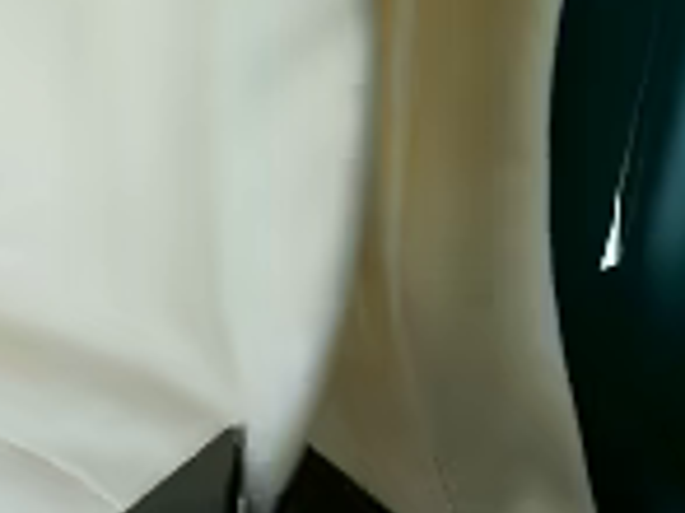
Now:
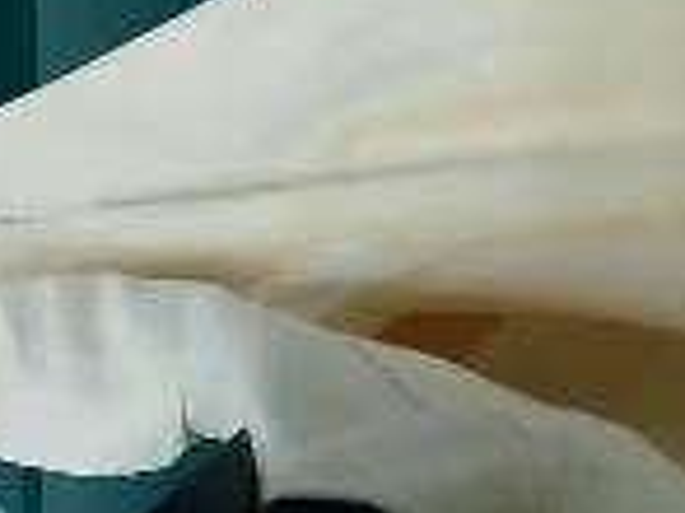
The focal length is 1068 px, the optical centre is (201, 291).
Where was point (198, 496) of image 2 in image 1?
on the gripper
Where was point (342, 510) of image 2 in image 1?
on the gripper
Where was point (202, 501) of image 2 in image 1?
on the gripper
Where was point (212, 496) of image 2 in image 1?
on the gripper
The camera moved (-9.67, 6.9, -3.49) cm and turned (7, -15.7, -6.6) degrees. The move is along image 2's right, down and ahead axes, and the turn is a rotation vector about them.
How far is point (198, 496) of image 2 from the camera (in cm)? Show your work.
Match in image 1: it moves with the camera, so can't triangulate
Estimated depth ≈ 13.8 cm
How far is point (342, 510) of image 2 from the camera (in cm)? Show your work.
Match in image 1: it moves with the camera, so can't triangulate
Estimated depth ≈ 13.1 cm
